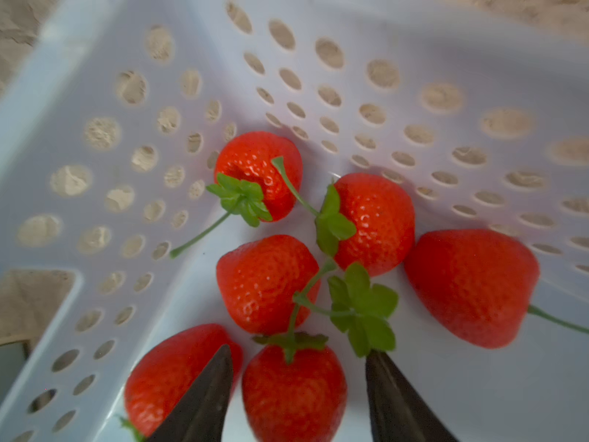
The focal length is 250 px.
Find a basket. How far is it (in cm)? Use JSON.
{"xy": [77, 126], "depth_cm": 6.4}
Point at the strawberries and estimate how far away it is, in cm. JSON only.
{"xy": [268, 283], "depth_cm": 8.7}
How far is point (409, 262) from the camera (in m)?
0.10
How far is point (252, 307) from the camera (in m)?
0.09
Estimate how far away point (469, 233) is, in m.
0.09
